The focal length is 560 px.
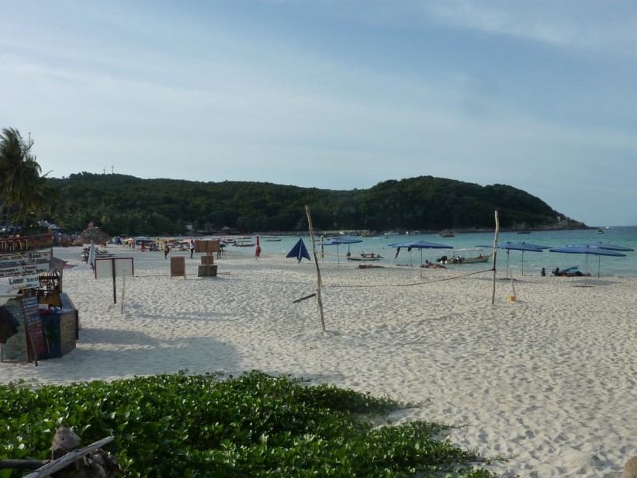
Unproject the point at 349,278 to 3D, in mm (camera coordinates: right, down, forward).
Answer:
(1279, 1638, 22658)

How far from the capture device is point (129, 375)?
23.8 feet

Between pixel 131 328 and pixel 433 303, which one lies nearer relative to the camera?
pixel 131 328

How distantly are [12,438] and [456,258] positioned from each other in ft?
113

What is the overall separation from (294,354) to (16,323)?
3.90 meters

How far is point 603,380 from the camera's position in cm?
684

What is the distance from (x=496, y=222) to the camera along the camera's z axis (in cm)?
1310

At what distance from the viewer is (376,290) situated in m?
16.7

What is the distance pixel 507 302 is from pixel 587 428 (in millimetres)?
9395

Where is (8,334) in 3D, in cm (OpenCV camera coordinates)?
(-424, 131, 790)

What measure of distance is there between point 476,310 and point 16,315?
29.8 feet

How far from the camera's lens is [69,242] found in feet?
177

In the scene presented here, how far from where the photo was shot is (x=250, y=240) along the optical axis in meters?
77.1

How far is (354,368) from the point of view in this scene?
7.64m

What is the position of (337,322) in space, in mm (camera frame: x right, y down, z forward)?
(382, 1684, 11206)

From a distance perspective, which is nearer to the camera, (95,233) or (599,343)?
(599,343)

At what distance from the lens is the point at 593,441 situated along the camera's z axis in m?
4.83

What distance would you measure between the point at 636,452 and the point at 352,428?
95.9 inches

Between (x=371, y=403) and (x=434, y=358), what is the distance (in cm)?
244

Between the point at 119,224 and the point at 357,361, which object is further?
the point at 119,224

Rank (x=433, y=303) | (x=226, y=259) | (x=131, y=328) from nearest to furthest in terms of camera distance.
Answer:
(x=131, y=328), (x=433, y=303), (x=226, y=259)

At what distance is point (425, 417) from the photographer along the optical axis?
5561mm

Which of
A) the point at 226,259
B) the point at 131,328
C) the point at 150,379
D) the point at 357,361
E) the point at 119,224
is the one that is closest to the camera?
the point at 150,379
